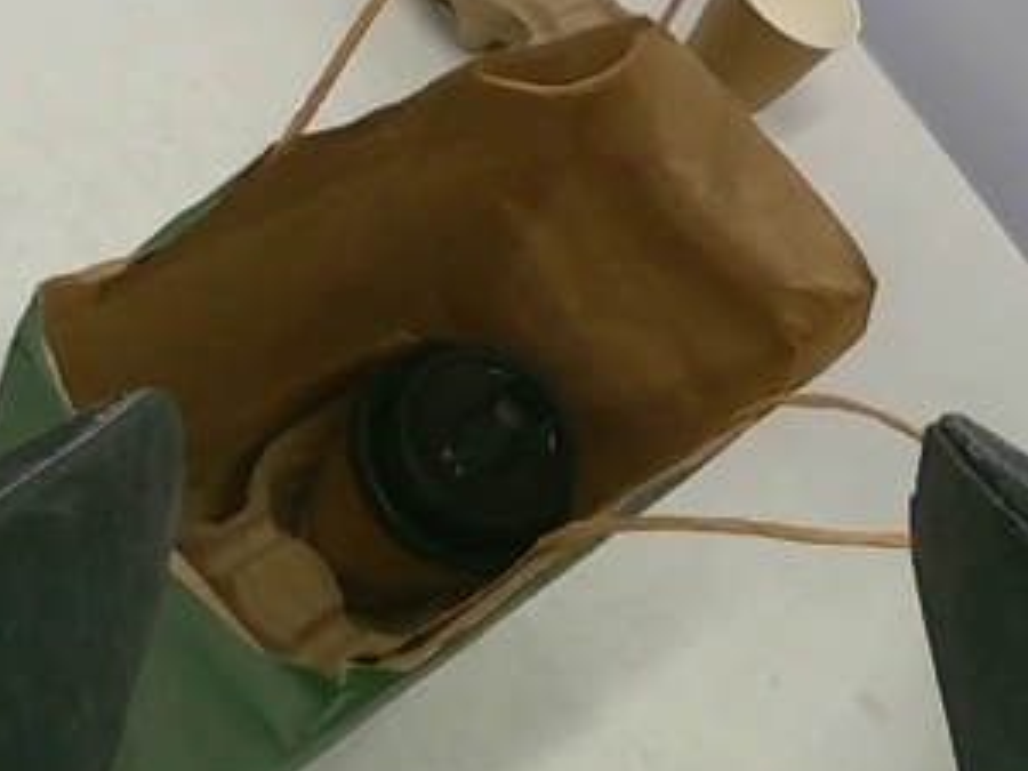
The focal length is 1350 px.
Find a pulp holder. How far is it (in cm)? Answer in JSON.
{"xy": [268, 577], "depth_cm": 50.1}
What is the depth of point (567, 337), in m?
0.49
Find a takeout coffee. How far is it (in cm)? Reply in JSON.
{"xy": [460, 457], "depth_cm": 47.2}
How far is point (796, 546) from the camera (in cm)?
68.5
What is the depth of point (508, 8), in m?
0.71
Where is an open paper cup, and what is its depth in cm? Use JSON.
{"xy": [772, 11], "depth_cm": 77.6}
